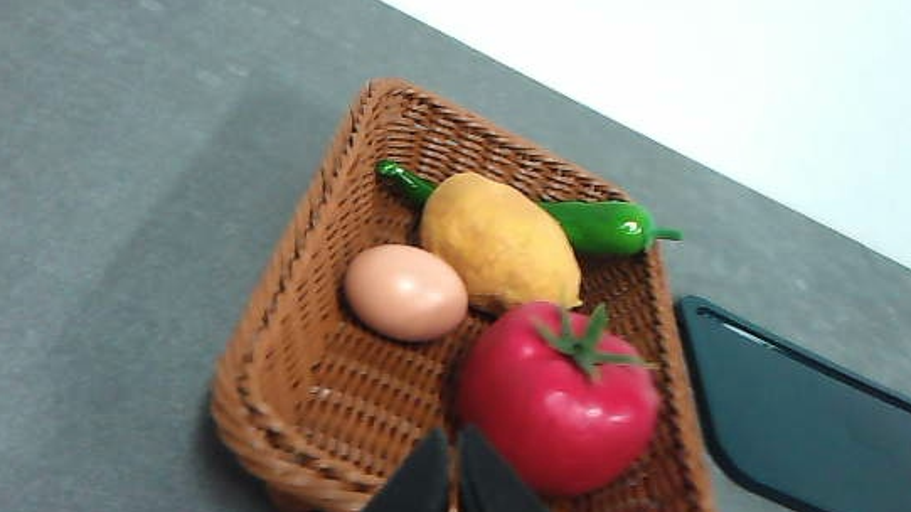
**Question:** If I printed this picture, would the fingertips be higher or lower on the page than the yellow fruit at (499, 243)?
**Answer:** lower

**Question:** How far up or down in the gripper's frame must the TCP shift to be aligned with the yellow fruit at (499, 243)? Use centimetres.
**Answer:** down by 4.9

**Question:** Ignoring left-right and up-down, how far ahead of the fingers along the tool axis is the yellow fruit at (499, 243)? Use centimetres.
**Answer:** 24.8

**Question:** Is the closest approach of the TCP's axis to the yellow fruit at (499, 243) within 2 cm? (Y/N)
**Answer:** N

